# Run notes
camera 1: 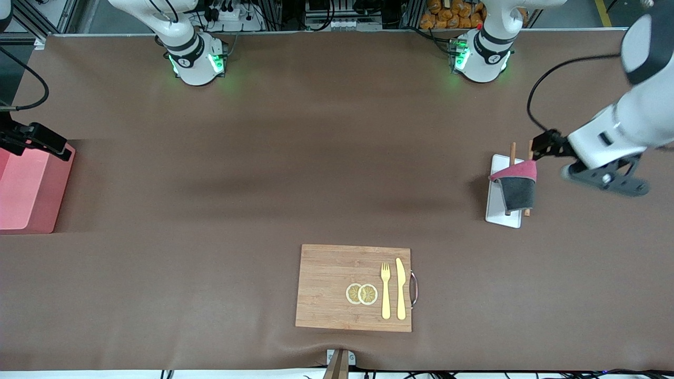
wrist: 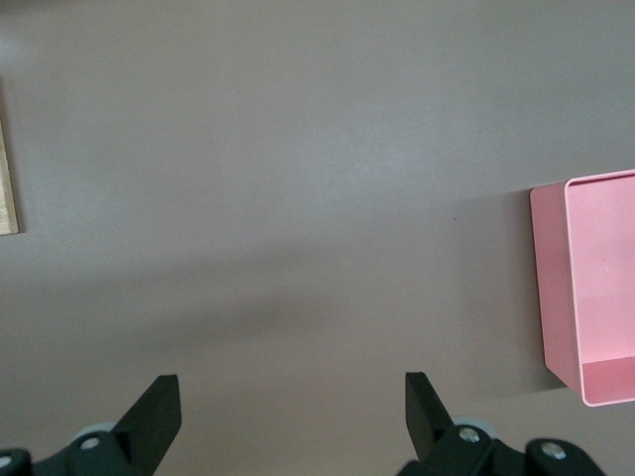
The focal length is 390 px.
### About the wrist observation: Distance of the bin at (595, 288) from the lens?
24.2in

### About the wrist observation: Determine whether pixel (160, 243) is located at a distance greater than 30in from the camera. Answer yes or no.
no

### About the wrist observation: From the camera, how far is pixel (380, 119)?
23.3in

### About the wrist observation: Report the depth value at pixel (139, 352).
24.3in

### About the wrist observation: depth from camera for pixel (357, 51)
23.0in

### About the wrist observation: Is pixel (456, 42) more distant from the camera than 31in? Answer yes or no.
no

